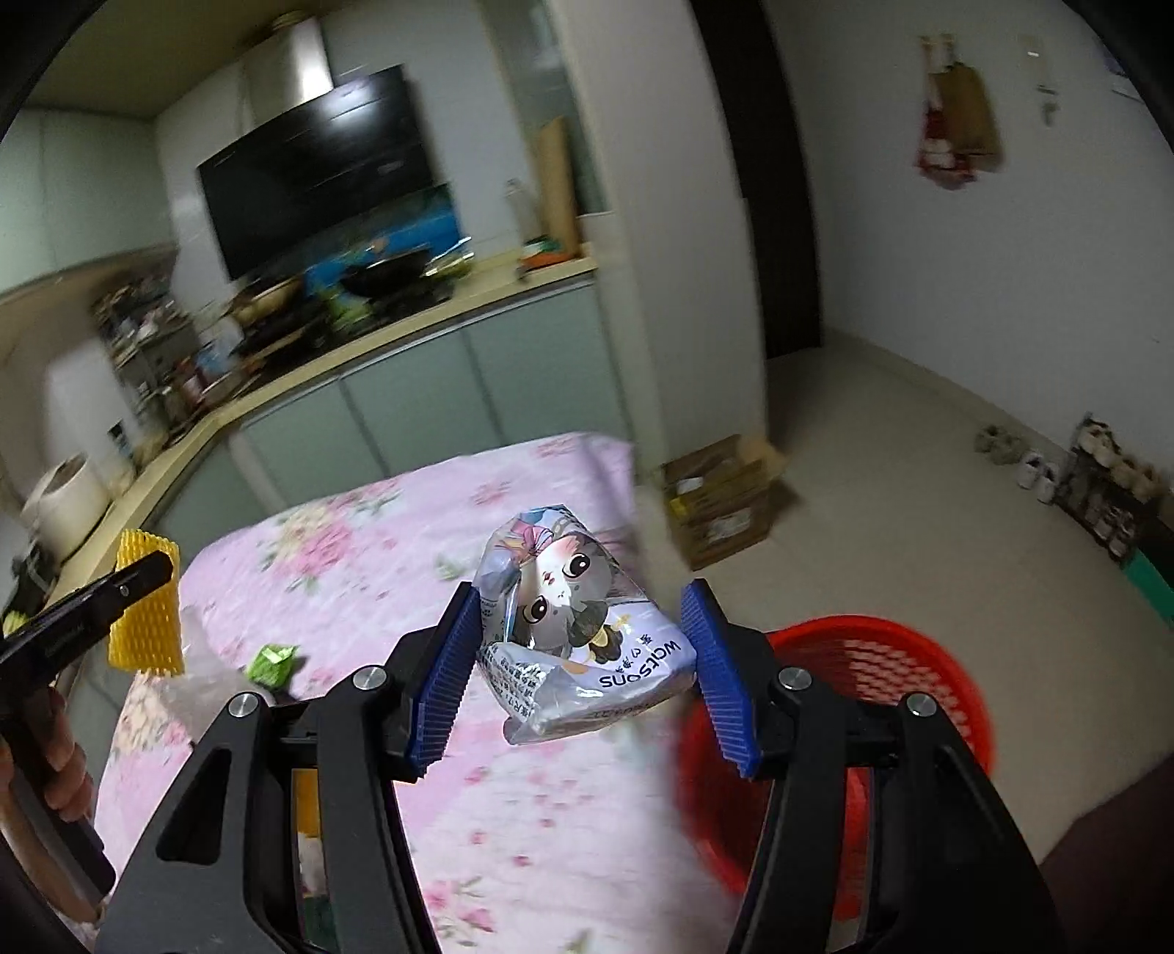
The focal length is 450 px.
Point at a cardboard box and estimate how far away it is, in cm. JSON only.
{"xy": [719, 505], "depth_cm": 109.2}
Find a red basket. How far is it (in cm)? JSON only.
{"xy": [874, 660], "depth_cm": 26.2}
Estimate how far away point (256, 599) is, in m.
0.42
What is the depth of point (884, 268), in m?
1.54
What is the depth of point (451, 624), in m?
0.10
